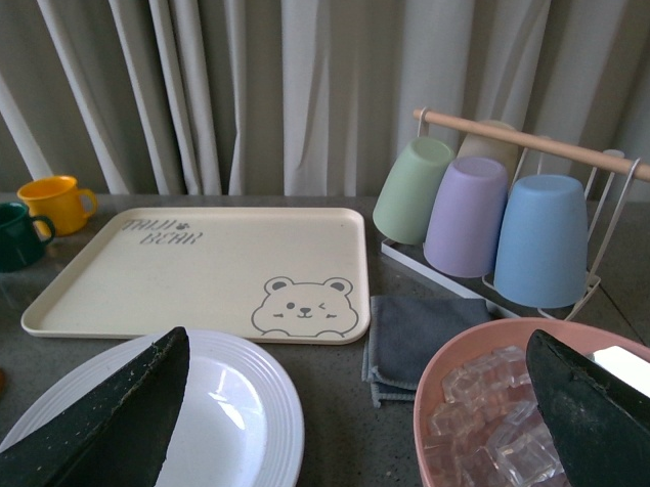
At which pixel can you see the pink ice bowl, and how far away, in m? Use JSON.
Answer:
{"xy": [429, 402], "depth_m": 0.266}

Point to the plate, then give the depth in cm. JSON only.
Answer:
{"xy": [239, 402], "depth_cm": 33.8}

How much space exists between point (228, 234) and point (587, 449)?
0.55 metres

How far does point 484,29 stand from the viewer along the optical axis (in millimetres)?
524

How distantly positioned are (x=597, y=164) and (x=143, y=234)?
0.56m

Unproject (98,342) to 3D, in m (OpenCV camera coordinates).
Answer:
(-0.235, 0.103, 0.420)

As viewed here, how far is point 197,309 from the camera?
45.8 cm

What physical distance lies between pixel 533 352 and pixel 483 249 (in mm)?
314

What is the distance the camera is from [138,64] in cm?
58.0

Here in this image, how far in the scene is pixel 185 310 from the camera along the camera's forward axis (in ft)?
1.50

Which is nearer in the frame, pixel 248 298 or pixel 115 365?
pixel 115 365

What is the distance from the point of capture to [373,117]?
0.63 metres

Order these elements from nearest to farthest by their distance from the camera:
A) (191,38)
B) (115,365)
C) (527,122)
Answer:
(115,365), (191,38), (527,122)

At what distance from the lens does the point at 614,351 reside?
11.21 inches

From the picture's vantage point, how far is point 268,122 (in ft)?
2.11

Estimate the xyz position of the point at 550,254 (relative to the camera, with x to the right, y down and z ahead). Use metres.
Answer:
(0.193, 0.009, 0.347)

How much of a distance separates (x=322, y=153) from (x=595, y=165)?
374 millimetres

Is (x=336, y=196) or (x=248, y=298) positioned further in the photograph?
(x=336, y=196)

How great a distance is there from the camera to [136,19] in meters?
0.55
